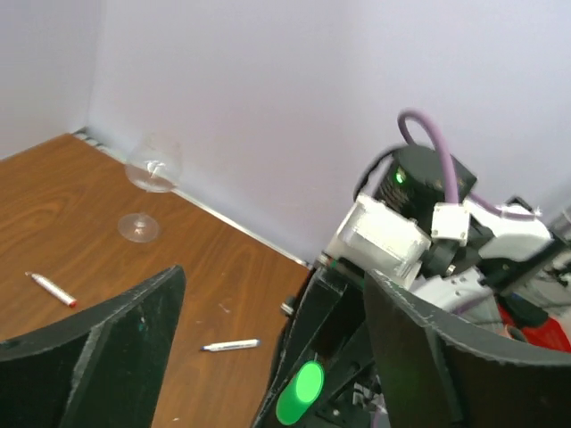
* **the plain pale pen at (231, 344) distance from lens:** 62 cm
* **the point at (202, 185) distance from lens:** 89 cm
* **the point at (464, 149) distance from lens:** 68 cm
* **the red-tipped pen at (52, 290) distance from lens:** 55 cm
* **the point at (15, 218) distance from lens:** 61 cm
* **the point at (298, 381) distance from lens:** 18 cm
